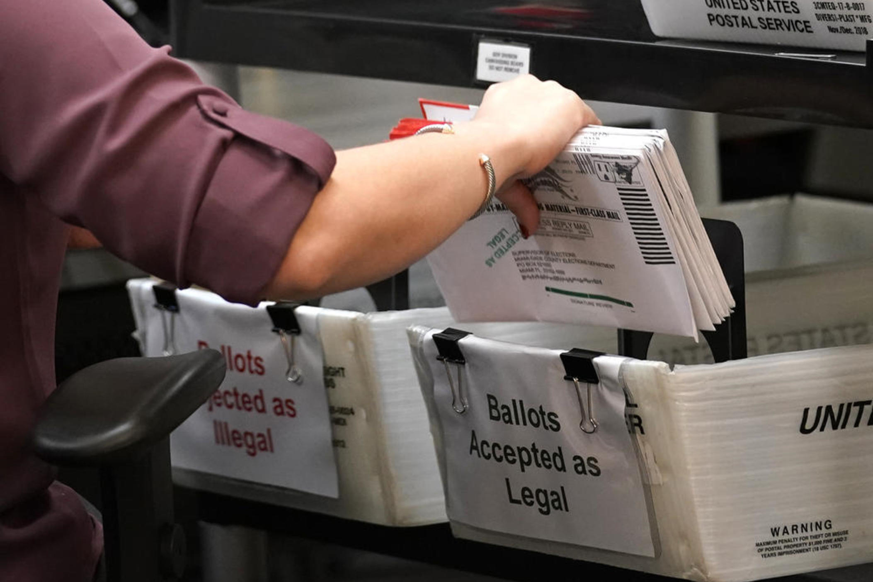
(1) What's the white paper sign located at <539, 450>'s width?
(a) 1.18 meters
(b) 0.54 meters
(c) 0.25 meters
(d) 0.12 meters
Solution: (c) 0.25 meters
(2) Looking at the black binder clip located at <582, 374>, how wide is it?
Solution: 0.03 meters
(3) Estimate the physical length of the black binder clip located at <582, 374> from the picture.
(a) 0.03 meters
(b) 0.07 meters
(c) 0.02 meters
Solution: (b) 0.07 meters
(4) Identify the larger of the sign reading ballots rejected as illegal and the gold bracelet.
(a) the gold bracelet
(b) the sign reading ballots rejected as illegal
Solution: (b) the sign reading ballots rejected as illegal
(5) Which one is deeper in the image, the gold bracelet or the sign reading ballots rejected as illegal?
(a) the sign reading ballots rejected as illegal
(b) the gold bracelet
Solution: (a) the sign reading ballots rejected as illegal
